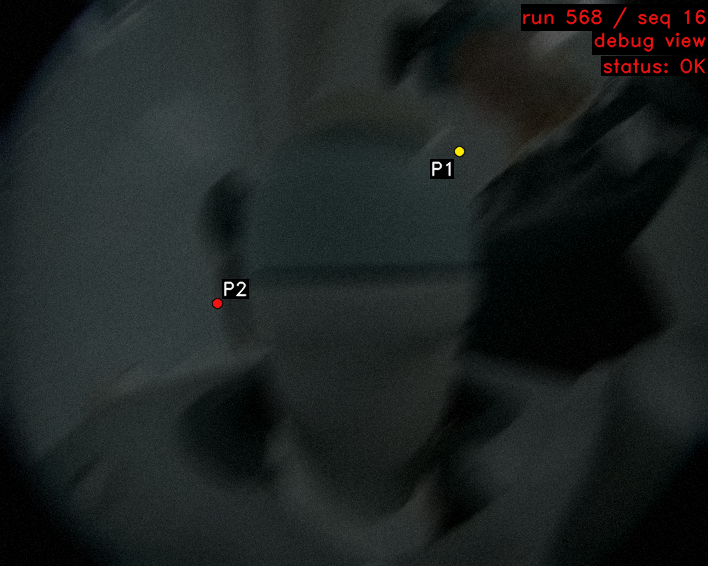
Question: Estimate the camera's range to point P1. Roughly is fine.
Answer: Roughly 2088 millimetres.

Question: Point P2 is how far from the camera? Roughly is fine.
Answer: Roughly 720 millimetres.

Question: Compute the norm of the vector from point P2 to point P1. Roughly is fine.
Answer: Roughly 3615 millimetres.

